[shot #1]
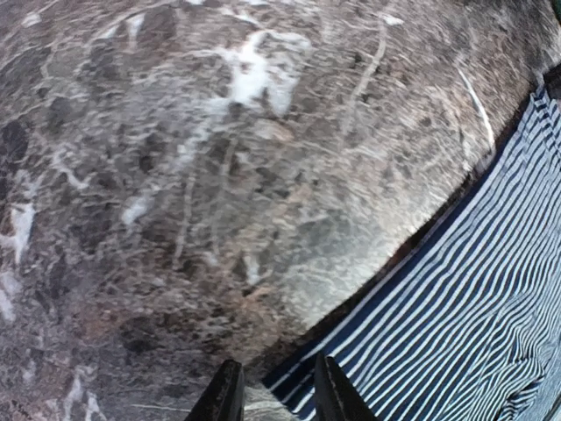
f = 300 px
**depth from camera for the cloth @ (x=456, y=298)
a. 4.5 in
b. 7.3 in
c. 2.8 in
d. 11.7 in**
a.

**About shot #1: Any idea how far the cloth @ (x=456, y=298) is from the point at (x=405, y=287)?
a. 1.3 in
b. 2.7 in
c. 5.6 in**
a.

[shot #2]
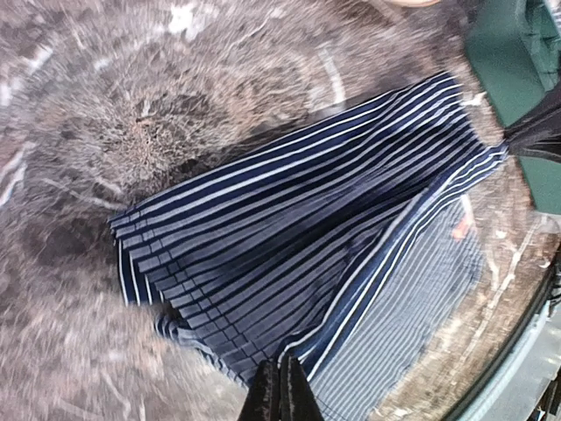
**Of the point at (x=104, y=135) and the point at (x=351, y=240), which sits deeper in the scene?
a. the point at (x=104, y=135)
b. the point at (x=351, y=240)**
b.

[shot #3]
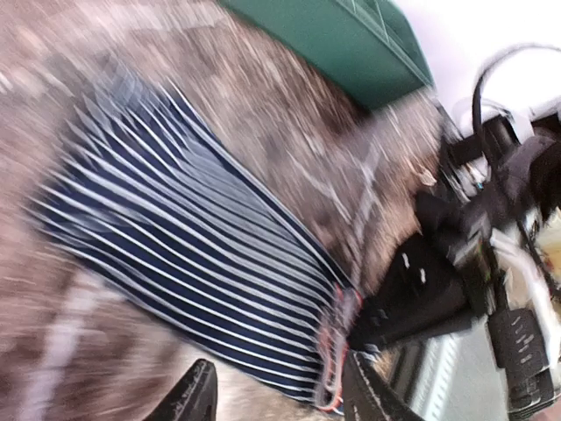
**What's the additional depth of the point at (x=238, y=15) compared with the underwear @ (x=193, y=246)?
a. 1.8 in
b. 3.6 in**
b.

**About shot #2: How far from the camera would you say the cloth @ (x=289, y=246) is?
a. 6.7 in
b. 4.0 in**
a.

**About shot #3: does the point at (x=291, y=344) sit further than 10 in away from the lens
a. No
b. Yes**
a.

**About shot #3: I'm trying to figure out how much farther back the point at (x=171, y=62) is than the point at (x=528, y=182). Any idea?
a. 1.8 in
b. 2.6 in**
a.

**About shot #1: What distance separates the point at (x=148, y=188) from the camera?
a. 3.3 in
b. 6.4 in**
a.

